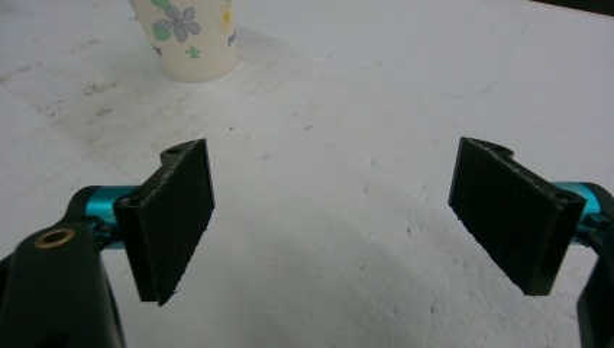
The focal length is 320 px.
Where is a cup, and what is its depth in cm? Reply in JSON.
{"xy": [188, 25], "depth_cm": 18.2}
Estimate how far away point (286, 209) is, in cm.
14.4
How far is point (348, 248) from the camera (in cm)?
13.0
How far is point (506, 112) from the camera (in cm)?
18.9
